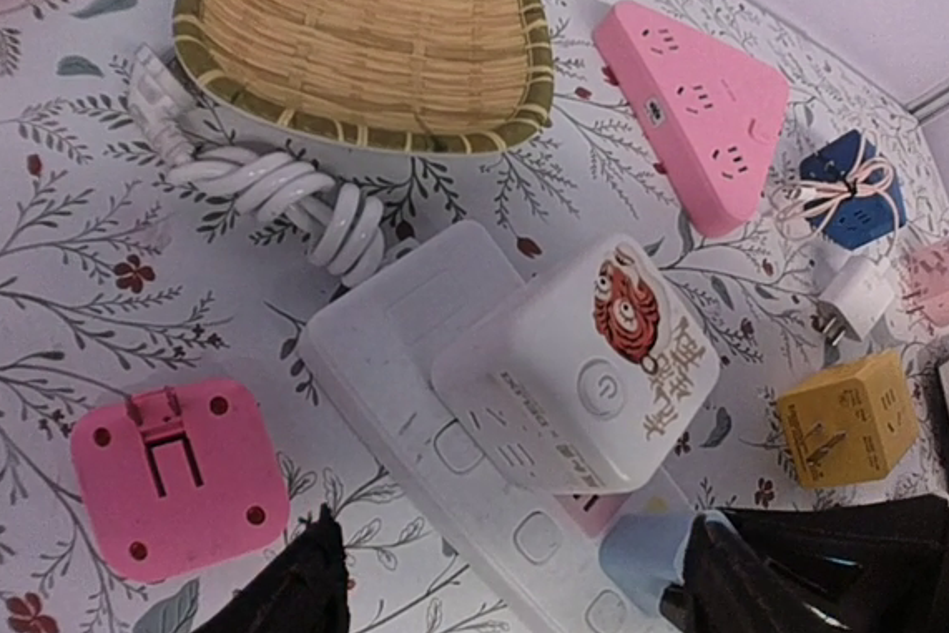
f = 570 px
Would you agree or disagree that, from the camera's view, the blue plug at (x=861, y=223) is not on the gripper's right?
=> disagree
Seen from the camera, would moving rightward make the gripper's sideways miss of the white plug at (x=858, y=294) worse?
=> no
